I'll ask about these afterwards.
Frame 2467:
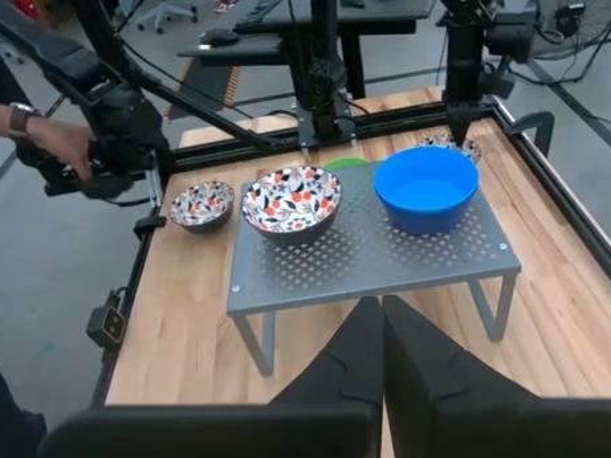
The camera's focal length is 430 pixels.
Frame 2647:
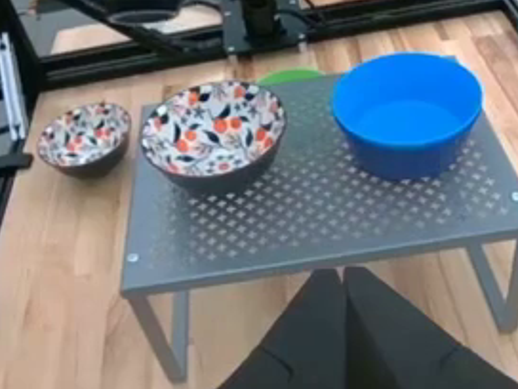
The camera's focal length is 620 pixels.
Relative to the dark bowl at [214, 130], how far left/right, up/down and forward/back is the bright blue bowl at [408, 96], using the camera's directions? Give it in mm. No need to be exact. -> Right by 170 mm, up by 30 mm and forward by 0 mm.
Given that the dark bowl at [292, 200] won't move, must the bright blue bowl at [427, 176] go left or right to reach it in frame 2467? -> Left.
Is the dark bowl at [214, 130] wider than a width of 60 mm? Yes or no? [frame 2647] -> Yes.
